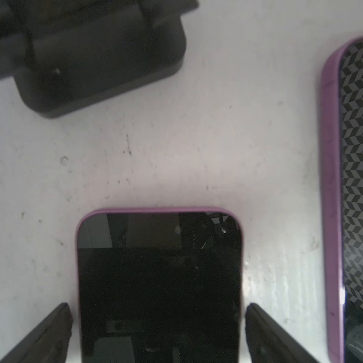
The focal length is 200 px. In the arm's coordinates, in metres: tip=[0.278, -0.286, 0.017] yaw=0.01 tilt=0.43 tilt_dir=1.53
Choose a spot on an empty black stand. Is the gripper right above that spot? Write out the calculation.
Empty black stand: pixel (76, 57)
Going straight down, the gripper lands at: (153, 316)
Offset right in the picture ~ -0.029 m
Offset up in the picture ~ 0.103 m
Picture right, in the arm's axes = (cos(yaw), sin(yaw)) = (cos(0.01), sin(0.01)) = (1.000, 0.010)
Picture up, in the arm's axes = (-sin(yaw), cos(yaw)) = (-0.010, 1.000)
Move = offset right * picture right + offset up * picture up = -0.029 * (1.000, 0.010) + 0.103 * (-0.010, 1.000) = (-0.030, 0.103) m
Goal = tip + move = (0.278, -0.286) + (-0.030, 0.103) = (0.248, -0.183) m
Length of the move = sqrt((-0.030)**2 + 0.103**2) = 0.107 m
Lined up (within 0.02 m)? 0.107 >= 0.02, so no
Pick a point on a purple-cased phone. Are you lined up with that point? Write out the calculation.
Purple-cased phone: pixel (158, 267)
Going straight down, the gripper lands at: (153, 316)
Offset right in the picture ~ 0.002 m
Offset up in the picture ~ 0.022 m
Picture right, in the arm's axes = (cos(yaw), sin(yaw)) = (cos(0.01), sin(0.01)) = (1.000, 0.010)
Picture up, in the arm's axes = (-sin(yaw), cos(yaw)) = (-0.010, 1.000)
Move = offset right * picture right + offset up * picture up = 0.002 * (1.000, 0.010) + 0.022 * (-0.010, 1.000) = (0.002, 0.022) m
Goal = tip + move = (0.278, -0.286) + (0.002, 0.022) = (0.280, -0.264) m
Length of the move = sqrt(0.002**2 + 0.022**2) = 0.022 m
Lined up (within 0.02 m)? 0.022 >= 0.02, so no
